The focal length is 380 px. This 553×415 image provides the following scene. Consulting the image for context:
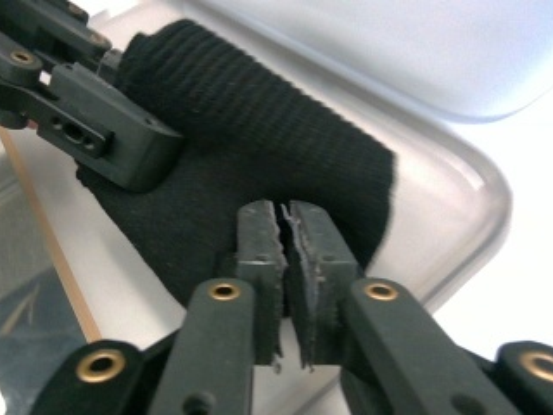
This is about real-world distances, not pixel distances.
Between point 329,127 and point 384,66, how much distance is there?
0.339 feet

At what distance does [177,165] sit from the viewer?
10.5cm

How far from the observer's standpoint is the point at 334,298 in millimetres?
73

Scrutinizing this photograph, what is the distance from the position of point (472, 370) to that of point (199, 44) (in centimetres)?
10.6

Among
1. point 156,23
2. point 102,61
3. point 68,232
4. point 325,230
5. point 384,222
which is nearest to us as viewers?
point 325,230

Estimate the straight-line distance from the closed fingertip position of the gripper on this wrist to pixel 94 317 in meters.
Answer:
0.083

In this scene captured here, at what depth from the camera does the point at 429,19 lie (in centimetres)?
15.0

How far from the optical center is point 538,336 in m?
0.121

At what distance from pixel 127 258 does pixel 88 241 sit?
0.076ft

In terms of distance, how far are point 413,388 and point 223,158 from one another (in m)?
0.077

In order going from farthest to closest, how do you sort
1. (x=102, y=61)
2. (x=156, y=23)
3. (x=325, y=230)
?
(x=156, y=23)
(x=102, y=61)
(x=325, y=230)

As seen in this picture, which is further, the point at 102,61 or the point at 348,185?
the point at 102,61

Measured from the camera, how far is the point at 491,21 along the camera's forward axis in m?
0.136

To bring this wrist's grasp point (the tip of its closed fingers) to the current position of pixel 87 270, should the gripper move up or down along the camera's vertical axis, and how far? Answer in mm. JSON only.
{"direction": "down", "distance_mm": 20}

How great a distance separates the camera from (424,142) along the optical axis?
17.1cm

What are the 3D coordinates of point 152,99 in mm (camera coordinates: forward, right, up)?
(112, -38, 33)

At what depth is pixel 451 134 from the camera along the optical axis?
17.4 cm

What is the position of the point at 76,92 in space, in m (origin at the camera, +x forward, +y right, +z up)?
(0.087, -0.048, 0.028)

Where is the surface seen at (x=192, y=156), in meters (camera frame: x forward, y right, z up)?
(0.106, -0.024, 0.015)

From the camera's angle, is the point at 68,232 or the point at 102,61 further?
the point at 68,232

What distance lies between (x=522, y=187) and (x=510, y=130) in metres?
0.032

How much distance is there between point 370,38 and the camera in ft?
0.591

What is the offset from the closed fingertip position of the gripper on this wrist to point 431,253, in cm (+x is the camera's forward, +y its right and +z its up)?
(2.6, 5.5, -1.0)

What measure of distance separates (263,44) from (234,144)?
0.498ft

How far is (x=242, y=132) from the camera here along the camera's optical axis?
10.9 centimetres

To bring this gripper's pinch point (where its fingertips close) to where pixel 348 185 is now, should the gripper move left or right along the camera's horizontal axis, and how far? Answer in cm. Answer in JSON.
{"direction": "right", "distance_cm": 1.9}

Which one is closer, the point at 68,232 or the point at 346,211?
the point at 346,211
